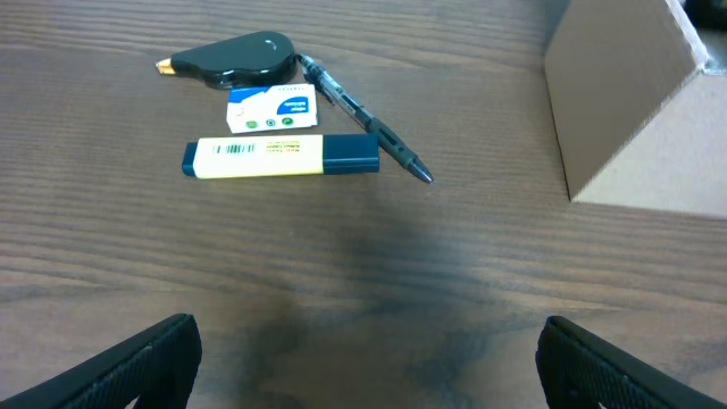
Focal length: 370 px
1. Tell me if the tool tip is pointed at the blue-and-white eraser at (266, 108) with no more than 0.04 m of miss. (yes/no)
No.
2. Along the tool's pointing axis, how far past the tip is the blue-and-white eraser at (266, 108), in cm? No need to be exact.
17 cm.
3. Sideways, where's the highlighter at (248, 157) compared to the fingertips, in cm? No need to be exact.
7 cm left.
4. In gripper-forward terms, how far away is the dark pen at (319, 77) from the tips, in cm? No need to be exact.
20 cm.
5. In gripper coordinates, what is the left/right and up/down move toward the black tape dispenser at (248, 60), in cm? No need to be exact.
8 cm left and 5 cm up.
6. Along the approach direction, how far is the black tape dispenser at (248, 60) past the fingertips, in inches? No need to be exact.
8 in.
